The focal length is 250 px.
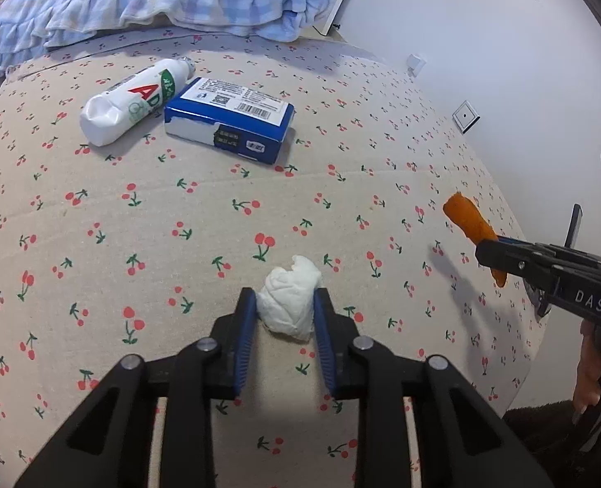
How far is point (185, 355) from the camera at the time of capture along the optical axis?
7.0 centimetres

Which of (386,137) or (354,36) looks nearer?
(386,137)

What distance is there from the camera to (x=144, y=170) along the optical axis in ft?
0.460

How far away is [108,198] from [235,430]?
150 millimetres

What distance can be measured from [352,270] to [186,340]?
10.7 centimetres

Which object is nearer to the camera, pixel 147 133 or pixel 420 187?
pixel 147 133

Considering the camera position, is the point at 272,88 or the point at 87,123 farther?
the point at 272,88

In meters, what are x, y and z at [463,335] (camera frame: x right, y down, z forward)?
(0.137, 0.077, 0.171)

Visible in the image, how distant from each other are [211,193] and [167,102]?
0.347ft

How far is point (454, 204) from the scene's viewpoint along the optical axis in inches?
5.90

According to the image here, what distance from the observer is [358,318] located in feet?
0.482

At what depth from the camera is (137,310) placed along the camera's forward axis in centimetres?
10.5

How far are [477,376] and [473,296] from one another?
3.02 inches

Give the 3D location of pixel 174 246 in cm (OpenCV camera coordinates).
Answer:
(-6.9, 0.2, 12.7)

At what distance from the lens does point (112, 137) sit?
127mm

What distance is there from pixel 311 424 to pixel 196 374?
81 millimetres

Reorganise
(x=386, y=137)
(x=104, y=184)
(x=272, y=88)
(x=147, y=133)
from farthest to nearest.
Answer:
1. (x=386, y=137)
2. (x=272, y=88)
3. (x=147, y=133)
4. (x=104, y=184)

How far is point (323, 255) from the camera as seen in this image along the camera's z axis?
15.9cm

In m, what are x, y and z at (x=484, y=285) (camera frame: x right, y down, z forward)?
(0.193, 0.045, 0.212)

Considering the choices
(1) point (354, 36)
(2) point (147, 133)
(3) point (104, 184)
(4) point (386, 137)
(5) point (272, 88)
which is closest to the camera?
(3) point (104, 184)

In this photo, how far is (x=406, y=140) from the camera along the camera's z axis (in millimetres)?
277

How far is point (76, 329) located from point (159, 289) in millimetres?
54

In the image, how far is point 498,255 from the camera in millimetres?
132
